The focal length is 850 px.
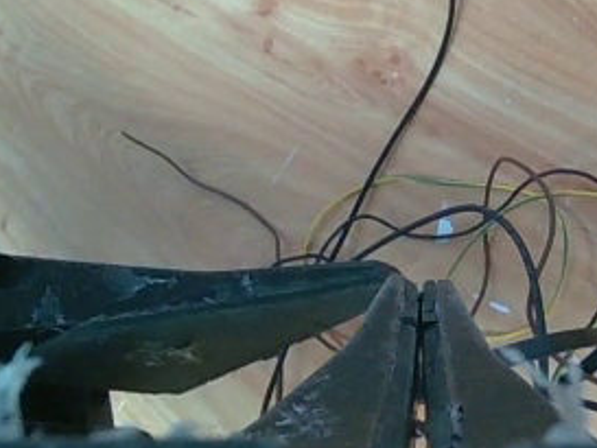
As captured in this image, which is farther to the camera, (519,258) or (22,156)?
(22,156)

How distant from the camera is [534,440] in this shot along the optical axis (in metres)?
0.079

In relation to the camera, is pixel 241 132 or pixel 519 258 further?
pixel 241 132

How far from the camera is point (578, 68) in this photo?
329 millimetres

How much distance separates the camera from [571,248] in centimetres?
31.7

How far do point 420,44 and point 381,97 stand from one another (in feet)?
0.098

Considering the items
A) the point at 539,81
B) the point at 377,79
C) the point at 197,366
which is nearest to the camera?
the point at 197,366

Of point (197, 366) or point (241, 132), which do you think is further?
point (241, 132)

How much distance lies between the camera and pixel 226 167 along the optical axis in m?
0.436

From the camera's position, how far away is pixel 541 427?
8.2 centimetres

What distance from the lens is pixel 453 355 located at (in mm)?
104

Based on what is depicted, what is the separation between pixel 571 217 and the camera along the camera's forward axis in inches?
12.58

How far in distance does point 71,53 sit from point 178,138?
0.118m

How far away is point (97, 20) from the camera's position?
1.718ft

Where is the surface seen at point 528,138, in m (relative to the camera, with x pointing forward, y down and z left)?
(0.337, -0.035, -0.094)

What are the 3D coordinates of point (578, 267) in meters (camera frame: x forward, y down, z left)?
(0.314, 0.017, -0.107)

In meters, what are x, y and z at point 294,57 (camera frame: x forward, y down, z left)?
(0.423, -0.082, 0.001)

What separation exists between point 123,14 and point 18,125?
101mm

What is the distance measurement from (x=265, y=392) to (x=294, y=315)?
0.211 m

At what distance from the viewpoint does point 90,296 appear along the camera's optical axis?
7.12 inches

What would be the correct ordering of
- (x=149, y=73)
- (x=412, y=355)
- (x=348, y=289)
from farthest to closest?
(x=149, y=73) > (x=348, y=289) > (x=412, y=355)

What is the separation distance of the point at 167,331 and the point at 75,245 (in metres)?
0.324

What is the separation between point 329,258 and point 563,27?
0.472ft
